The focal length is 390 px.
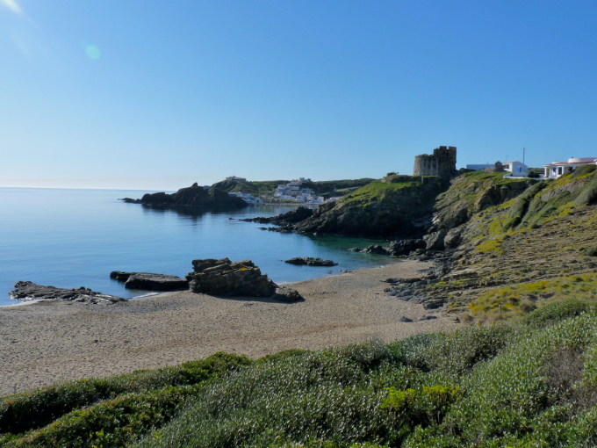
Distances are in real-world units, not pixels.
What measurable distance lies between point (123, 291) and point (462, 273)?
85.3 ft

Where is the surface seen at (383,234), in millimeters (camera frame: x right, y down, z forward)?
(14683, 1750, 67125)

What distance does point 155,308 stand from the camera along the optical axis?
2538 cm

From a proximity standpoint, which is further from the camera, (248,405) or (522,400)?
(248,405)

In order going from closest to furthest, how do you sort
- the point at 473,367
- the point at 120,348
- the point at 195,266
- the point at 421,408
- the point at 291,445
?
1. the point at 291,445
2. the point at 421,408
3. the point at 473,367
4. the point at 120,348
5. the point at 195,266

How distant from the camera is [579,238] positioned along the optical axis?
1042 inches

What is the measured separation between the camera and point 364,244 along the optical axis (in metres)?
59.7

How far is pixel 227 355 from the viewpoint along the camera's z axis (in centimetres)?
1294

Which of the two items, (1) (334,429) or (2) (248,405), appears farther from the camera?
(2) (248,405)

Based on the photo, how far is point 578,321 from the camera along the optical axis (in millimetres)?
7945

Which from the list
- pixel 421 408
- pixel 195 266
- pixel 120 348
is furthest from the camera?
pixel 195 266

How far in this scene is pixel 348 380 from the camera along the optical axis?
8.92 metres

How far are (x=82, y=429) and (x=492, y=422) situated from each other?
7.17 meters

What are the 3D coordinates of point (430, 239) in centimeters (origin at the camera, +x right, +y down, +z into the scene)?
(1792, 208, 5253)

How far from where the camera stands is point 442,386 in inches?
282

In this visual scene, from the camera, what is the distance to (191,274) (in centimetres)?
3281

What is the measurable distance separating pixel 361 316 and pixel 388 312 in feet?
5.85

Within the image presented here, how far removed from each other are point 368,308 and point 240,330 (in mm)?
8826

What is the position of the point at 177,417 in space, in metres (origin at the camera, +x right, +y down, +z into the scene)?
(-2.39, 3.84, 7.68)

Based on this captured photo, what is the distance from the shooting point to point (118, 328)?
2019 cm

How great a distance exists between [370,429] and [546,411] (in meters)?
2.57

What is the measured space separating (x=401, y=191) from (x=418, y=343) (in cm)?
6617

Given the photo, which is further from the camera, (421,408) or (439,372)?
(439,372)
